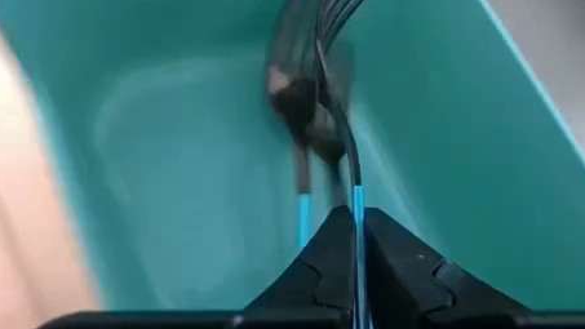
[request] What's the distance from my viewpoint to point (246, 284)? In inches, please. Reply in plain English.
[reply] It's about 6.3 in away.
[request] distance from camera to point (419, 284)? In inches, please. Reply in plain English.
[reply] It's roughly 2.6 in from the lens.
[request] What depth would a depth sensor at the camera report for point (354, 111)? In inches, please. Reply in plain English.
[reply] About 7.8 in from the camera.
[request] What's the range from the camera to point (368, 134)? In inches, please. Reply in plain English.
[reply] Close to 7.8 in.
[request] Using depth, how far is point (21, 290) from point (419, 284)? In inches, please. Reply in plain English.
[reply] I get 5.2 in.
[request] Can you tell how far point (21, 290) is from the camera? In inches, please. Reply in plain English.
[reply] Somewhere near 5.5 in.
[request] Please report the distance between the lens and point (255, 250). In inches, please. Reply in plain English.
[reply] It's 6.5 in away.
